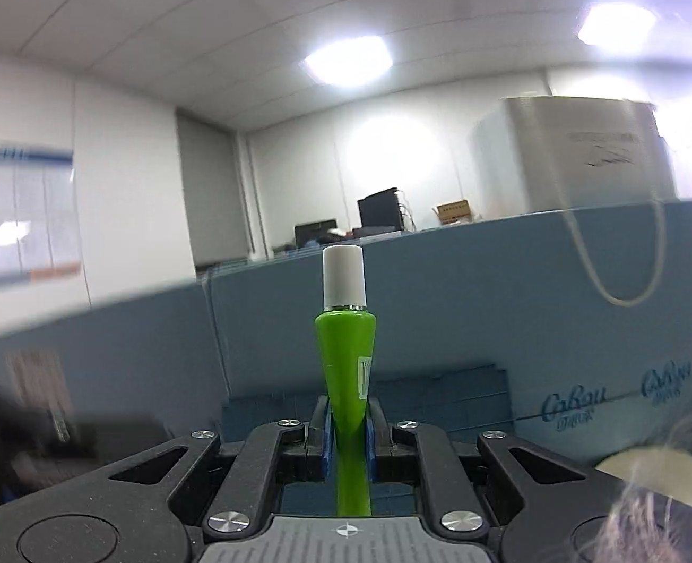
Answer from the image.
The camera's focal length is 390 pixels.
**Question:** Which is nearest the camera out of pixel (x=89, y=152) and pixel (x=258, y=215)?
**Answer:** Pixel (x=89, y=152) sits closer.

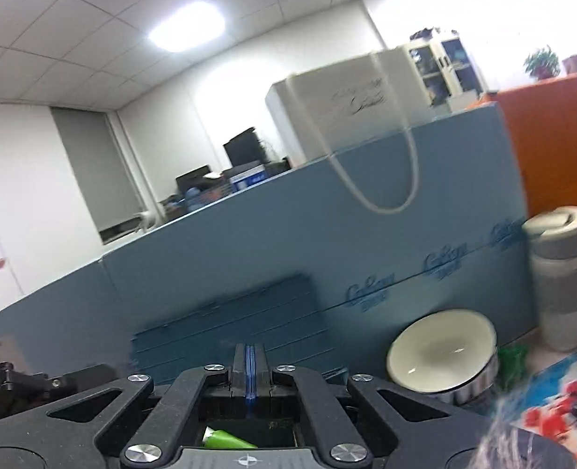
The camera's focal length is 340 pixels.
**Question:** Which is nearest the camera out of pixel (x=99, y=210) and pixel (x=310, y=215)?
**Answer:** Pixel (x=310, y=215) sits closer.

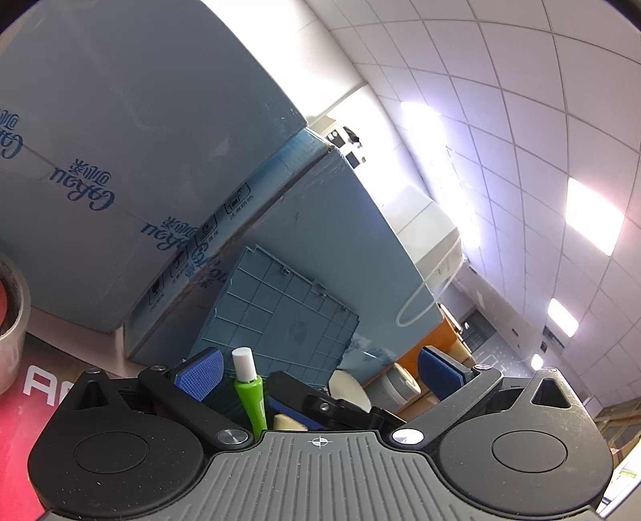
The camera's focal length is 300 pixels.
**Question:** Which is nearest the camera out of pixel (x=452, y=124) and pixel (x=497, y=248)?
**Answer:** Pixel (x=452, y=124) sits closer.

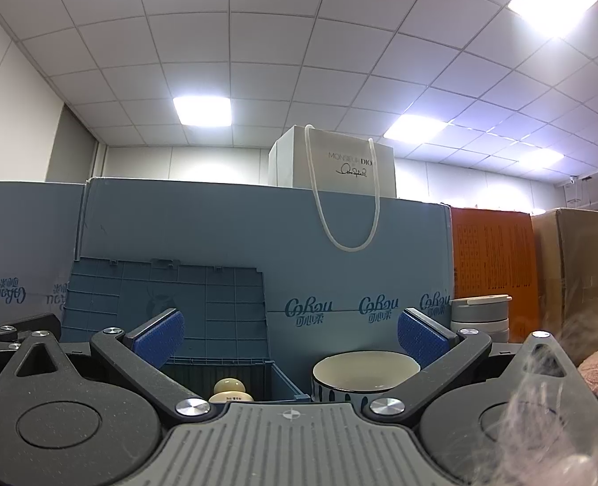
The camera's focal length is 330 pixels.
**Question:** Which is nearest the camera out of pixel (x=369, y=67) and pixel (x=274, y=387)?
**Answer:** Pixel (x=274, y=387) sits closer.

